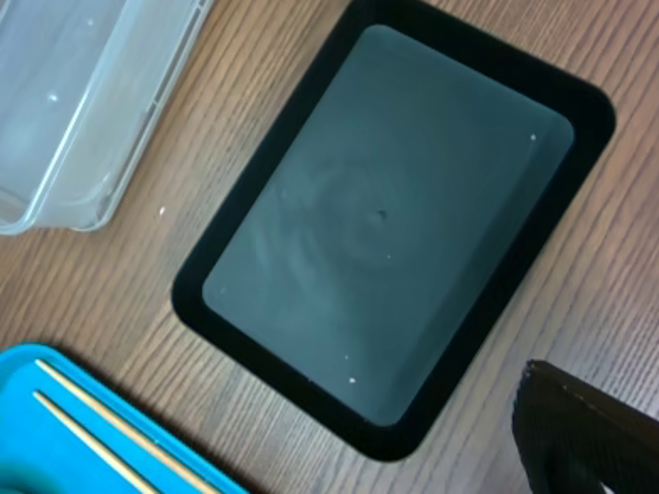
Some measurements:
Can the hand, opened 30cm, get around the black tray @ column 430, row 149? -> yes
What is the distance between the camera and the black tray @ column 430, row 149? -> Estimated at 38.7cm.
